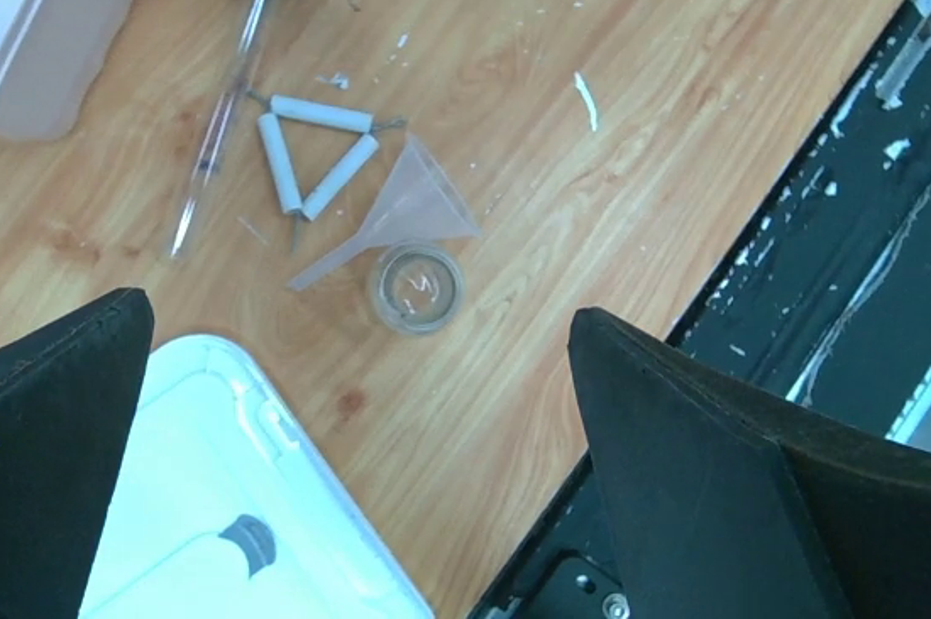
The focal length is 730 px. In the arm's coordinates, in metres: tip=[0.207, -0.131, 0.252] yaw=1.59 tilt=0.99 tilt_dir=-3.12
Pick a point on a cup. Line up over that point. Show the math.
Cup: at (418, 286)
Going straight down, the gripper lands at: (361, 309)
Gap right in the picture ≈ 0.030 m
Gap up in the picture ≈ 0.012 m
Picture right, in the arm's axes = (cos(yaw), sin(yaw)) = (cos(1.59), sin(1.59)) = (-0.019, 1.000)
Picture up, in the arm's axes = (-sin(yaw), cos(yaw)) = (-1.000, -0.019)
Move = gap right × picture right + gap up × picture up = 0.030 × (-0.019, 1.000) + 0.012 × (-1.000, -0.019) = (-0.013, 0.030) m
Target = tip + move = (0.207, -0.131) + (-0.013, 0.030) = (0.194, -0.101) m
Distance to move = √((-0.013)² + 0.030²) = 0.033 m
Lined up before moving (within 0.02 m)? 0.033 ≥ 0.02, so no
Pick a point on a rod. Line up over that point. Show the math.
Rod: at (224, 131)
Going straight down, the gripper lands at: (361, 309)
Gap right in the picture ≈ -0.075 m
Gap up in the picture ≈ 0.094 m
Picture right, in the arm's axes = (cos(yaw), sin(yaw)) = (cos(1.59), sin(1.59)) = (-0.019, 1.000)
Picture up, in the arm's axes = (-sin(yaw), cos(yaw)) = (-1.000, -0.019)
Move = gap right × picture right + gap up × picture up = -0.075 × (-0.019, 1.000) + 0.094 × (-1.000, -0.019) = (-0.093, -0.077) m
Target = tip + move = (0.207, -0.131) + (-0.093, -0.077) = (0.114, -0.208) m
Distance to move = √((-0.093)² + (-0.077)²) = 0.121 m
Lined up before moving (within 0.02 m)? 0.121 ≥ 0.02, so no
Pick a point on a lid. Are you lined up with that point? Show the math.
Lid: at (224, 486)
Going straight down, the gripper lands at: (361, 309)
Gap right in the picture ≈ -0.069 m
Gap up in the picture ≈ -0.092 m
Picture right, in the arm's axes = (cos(yaw), sin(yaw)) = (cos(1.59), sin(1.59)) = (-0.019, 1.000)
Picture up, in the arm's axes = (-sin(yaw), cos(yaw)) = (-1.000, -0.019)
Move = gap right × picture right + gap up × picture up = -0.069 × (-0.019, 1.000) + (-0.092) × (-1.000, -0.019) = (0.093, -0.067) m
Target = tip + move = (0.207, -0.131) + (0.093, -0.067) = (0.300, -0.198) m
Distance to move = √(0.093² + (-0.067)²) = 0.115 m
Lined up (within 0.02 m)? 0.115 ≥ 0.02, so no
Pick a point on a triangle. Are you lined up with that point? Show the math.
Triangle: at (315, 154)
Going straight down, the gripper lands at: (361, 309)
Gap right in the picture ≈ -0.026 m
Gap up in the picture ≈ 0.083 m
Picture right, in the arm's axes = (cos(yaw), sin(yaw)) = (cos(1.59), sin(1.59)) = (-0.019, 1.000)
Picture up, in the arm's axes = (-sin(yaw), cos(yaw)) = (-1.000, -0.019)
Move = gap right × picture right + gap up × picture up = -0.026 × (-0.019, 1.000) + 0.083 × (-1.000, -0.019) = (-0.083, -0.028) m
Target = tip + move = (0.207, -0.131) + (-0.083, -0.028) = (0.124, -0.159) m
Distance to move = √((-0.083)² + (-0.028)²) = 0.088 m
Lined up (within 0.02 m)? 0.088 ≥ 0.02, so no
